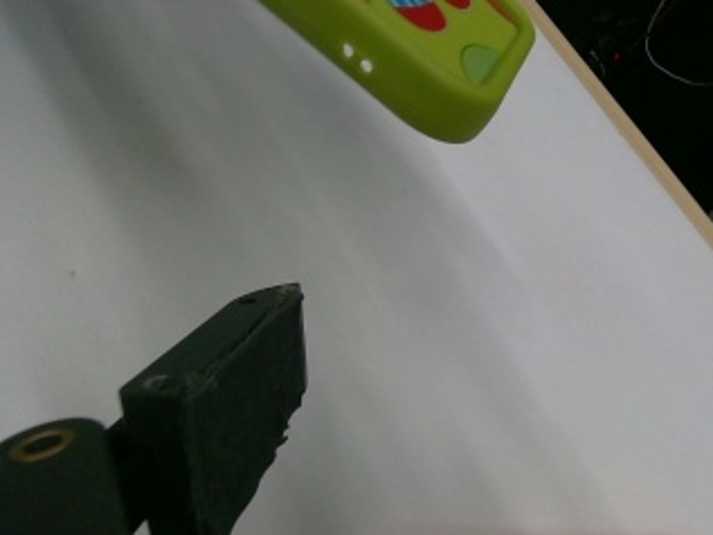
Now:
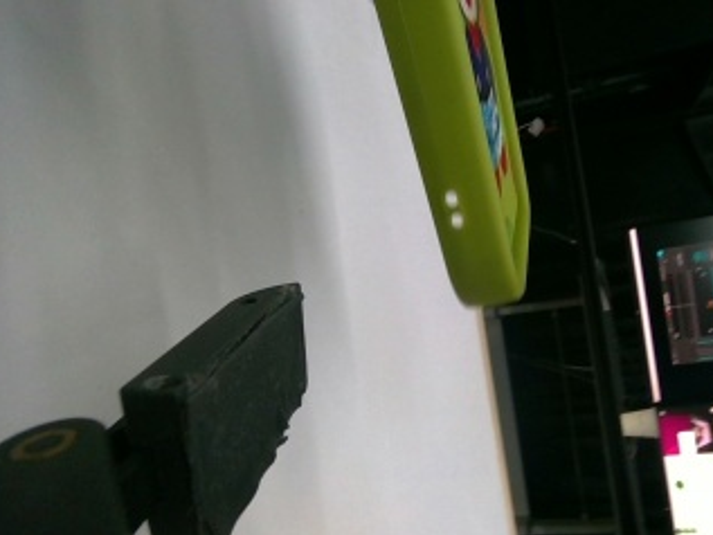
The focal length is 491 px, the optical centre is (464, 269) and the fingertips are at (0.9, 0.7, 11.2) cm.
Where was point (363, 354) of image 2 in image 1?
[539, 283]
